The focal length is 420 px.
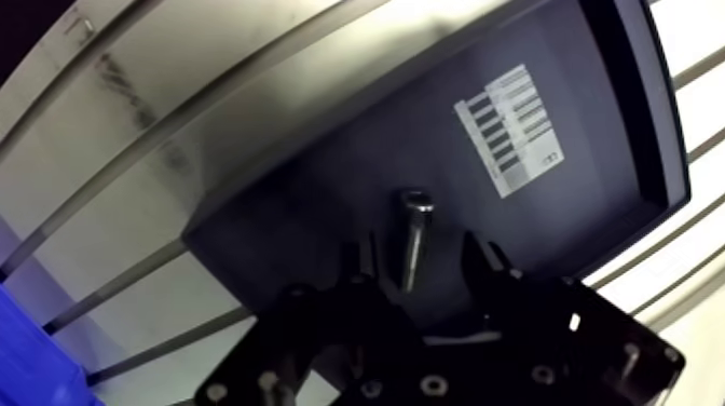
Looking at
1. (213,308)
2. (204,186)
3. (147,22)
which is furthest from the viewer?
(213,308)

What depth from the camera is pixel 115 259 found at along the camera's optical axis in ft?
0.635

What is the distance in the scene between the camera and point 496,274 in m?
0.139

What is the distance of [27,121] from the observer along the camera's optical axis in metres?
0.161

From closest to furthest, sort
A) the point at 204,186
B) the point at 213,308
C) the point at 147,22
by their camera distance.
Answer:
the point at 147,22
the point at 204,186
the point at 213,308

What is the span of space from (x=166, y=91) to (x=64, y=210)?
0.310ft

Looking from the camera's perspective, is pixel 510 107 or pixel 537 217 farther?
pixel 537 217

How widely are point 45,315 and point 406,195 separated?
0.239 m

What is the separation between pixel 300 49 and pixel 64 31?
4.32 inches

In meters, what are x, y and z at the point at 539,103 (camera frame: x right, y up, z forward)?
(0.082, 0.044, 0.159)

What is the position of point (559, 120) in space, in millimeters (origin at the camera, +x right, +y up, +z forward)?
(94, 38, 163)

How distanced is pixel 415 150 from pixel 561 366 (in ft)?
0.351

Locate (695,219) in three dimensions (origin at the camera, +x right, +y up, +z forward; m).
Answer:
(0.232, -0.008, 0.203)

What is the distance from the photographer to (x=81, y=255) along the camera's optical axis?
0.631 ft

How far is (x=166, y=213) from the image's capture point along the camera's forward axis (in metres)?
0.183

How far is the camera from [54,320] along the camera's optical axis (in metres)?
0.219

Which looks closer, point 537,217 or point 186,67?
point 186,67

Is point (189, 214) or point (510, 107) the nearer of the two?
point (510, 107)

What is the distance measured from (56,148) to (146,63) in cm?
6.7

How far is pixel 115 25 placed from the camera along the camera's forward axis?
0.481 feet

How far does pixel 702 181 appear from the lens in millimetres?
188

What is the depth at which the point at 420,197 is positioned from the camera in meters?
0.169

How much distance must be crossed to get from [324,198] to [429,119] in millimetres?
55
